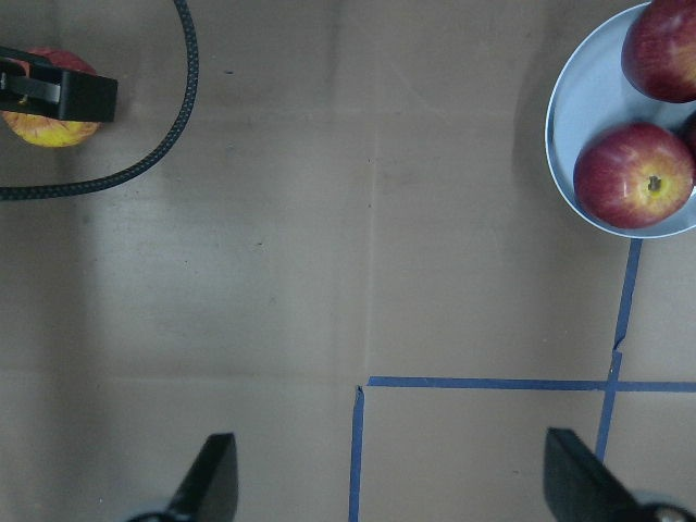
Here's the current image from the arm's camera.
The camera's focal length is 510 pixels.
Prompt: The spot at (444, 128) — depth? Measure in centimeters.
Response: around 41.5 centimeters

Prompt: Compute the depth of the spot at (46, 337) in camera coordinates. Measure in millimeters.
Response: around 455 millimeters

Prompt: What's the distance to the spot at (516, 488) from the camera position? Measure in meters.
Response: around 0.502 meters

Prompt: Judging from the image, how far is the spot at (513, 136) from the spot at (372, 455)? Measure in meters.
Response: around 0.321 meters

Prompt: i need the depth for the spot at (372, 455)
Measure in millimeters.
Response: around 490 millimeters

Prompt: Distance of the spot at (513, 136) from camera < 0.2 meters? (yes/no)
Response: no

